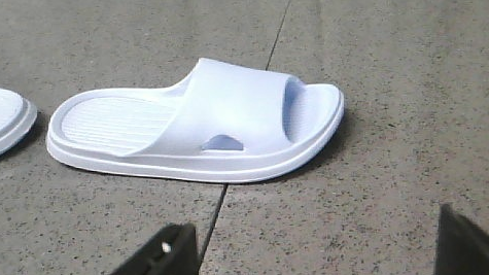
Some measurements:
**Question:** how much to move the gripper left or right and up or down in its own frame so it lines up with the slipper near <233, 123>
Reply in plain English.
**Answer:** It's 2.3 inches to the left and 2.5 inches down in the gripper's frame.

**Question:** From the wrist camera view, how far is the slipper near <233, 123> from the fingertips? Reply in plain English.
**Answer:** Around 10.4 inches, I'd say.

